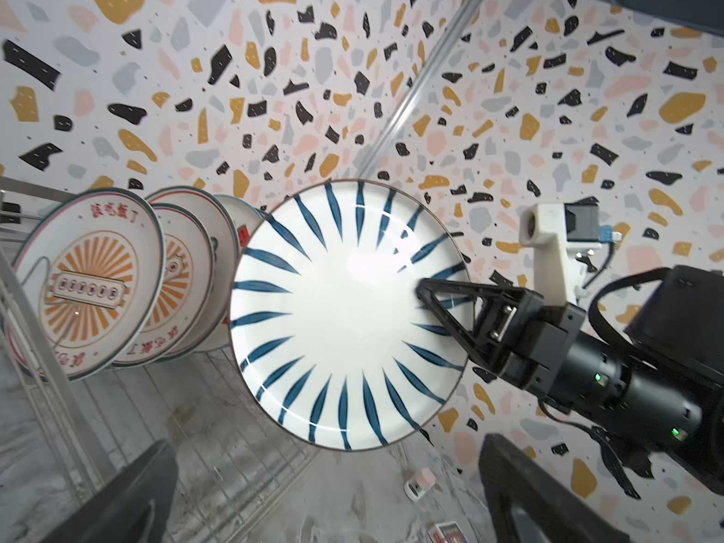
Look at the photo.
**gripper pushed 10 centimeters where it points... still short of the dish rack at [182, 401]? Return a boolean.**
True

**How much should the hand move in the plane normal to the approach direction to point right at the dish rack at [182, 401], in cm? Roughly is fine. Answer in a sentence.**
The alignment correction needed for the dish rack at [182, 401] in the gripper frame is 17 centimeters to the left and 21 centimeters down.

